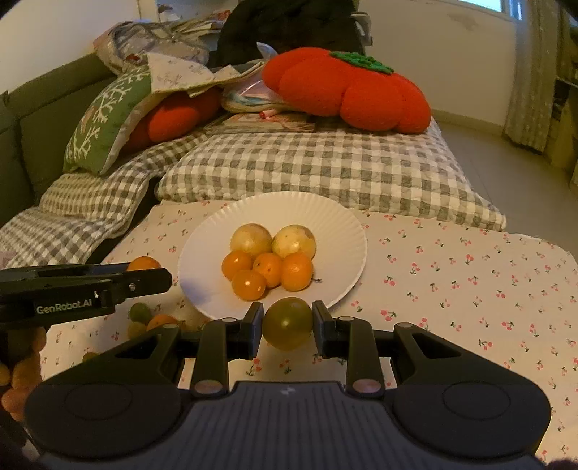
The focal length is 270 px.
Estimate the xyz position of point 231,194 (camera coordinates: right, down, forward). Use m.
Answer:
(-0.095, -0.087, 0.443)

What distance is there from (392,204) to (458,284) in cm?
15.3

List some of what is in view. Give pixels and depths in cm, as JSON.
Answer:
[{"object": "cherry-print desk cloth", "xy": [470, 289], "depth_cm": 26.8}, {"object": "white ribbed paper plate", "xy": [336, 217], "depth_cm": 32.7}, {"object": "greenish-yellow round fruit", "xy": [287, 323], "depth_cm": 12.9}]

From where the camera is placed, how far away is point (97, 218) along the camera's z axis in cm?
42.7

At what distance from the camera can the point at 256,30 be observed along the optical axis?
0.88m

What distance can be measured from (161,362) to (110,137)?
0.58 meters

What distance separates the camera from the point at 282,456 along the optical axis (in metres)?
0.04

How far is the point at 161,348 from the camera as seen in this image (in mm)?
72

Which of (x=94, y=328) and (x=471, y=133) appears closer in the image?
(x=94, y=328)

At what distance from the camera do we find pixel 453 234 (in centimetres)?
33.0

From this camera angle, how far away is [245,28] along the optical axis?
0.87 m

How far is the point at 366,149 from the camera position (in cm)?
40.2

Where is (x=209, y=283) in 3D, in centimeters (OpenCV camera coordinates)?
(-8.6, 4.2, 28.8)

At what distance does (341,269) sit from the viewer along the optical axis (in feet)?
0.88

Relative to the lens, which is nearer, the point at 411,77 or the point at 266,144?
the point at 266,144

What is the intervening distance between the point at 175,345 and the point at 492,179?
1603 mm

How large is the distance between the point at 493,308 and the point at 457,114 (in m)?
2.12

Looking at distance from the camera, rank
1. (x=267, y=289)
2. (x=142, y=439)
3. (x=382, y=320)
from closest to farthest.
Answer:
1. (x=142, y=439)
2. (x=382, y=320)
3. (x=267, y=289)
